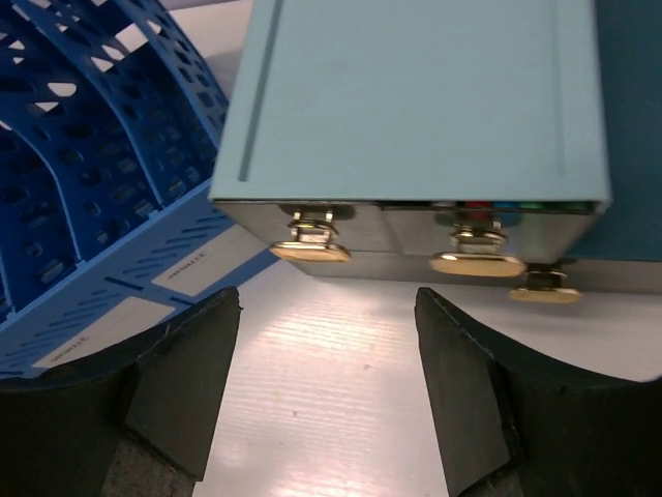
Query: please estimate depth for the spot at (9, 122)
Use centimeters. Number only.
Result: 24.9
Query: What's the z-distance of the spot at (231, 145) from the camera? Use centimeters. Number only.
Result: 19.2
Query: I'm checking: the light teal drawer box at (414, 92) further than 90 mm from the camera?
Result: Yes.
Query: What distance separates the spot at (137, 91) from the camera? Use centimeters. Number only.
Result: 34.2
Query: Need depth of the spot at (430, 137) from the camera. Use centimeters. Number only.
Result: 17.0
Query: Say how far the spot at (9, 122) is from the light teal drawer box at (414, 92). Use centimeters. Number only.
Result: 24.7
